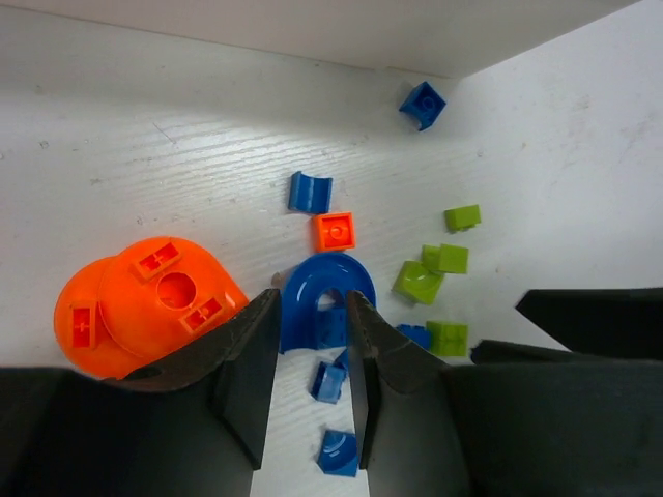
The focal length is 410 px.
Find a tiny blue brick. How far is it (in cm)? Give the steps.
Position in the image: (422, 104)
Endpoints: (410, 92), (435, 118)
Apparent size = √((435 − 410)² + (118 − 92)²) = 36 px
Actual size ≈ 1.7 cm
Distance from the camera = focal length × actual size / apparent size = 410 × 1.7 / 36 = 19.4 cm
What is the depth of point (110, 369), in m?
0.145
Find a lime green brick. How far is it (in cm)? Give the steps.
Position in the image: (418, 284)
Endpoints: (400, 273), (437, 291)
Apparent size = √((437 − 400)² + (291 − 273)²) = 41 px
Actual size ≈ 2.0 cm
Distance from the camera = focal length × actual size / apparent size = 410 × 2.0 / 41 = 20.0 cm
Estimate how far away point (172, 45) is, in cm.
15.7
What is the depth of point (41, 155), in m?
0.141
